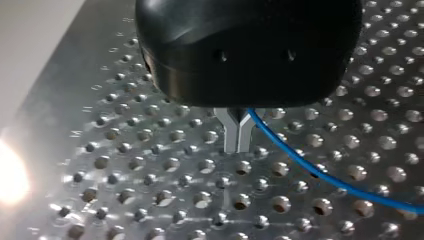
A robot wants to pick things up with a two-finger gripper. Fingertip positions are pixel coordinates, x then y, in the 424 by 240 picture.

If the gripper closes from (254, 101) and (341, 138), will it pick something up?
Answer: No

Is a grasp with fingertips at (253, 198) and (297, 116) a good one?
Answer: Yes

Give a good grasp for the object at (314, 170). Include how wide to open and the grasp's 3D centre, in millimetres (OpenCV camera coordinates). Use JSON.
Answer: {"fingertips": [[245, 179], [313, 137]], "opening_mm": 45, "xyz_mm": [34, 15, 159]}

